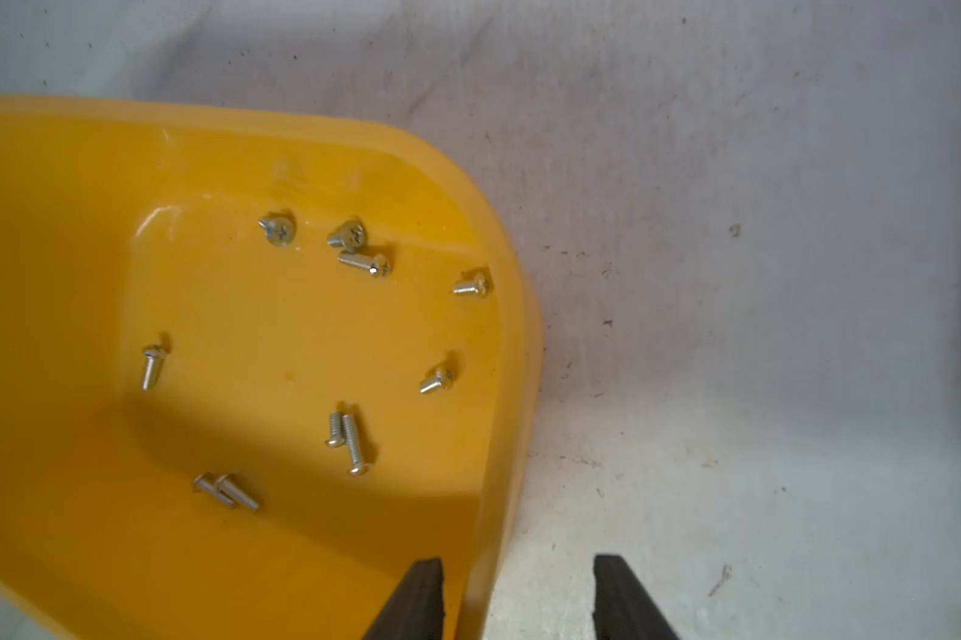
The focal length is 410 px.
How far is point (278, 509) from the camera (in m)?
0.188
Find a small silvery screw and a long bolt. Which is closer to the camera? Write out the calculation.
Small silvery screw: at (441, 381), depth ≈ 15.9 cm
Long bolt: at (226, 485), depth ≈ 19.2 cm
Depths: 15.9 < 19.2
Closer to the camera: small silvery screw
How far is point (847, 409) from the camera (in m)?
0.124
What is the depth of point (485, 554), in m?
0.085
